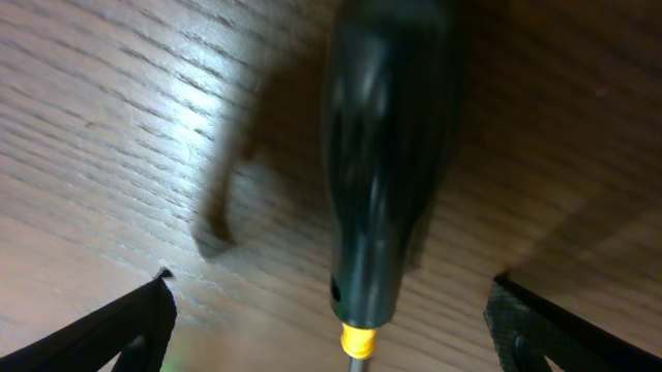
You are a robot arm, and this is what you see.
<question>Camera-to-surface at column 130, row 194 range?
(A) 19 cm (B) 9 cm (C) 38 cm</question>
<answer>B</answer>
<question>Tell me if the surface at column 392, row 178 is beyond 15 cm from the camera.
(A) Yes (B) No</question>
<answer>B</answer>
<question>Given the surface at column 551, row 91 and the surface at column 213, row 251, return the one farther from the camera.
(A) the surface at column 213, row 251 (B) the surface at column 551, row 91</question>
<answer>A</answer>
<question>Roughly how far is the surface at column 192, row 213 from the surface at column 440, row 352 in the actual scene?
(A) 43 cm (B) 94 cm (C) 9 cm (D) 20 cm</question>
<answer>C</answer>
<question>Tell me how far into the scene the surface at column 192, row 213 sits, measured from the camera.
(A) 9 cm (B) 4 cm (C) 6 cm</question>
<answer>A</answer>
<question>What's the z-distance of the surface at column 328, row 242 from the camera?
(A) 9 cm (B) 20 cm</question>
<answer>A</answer>
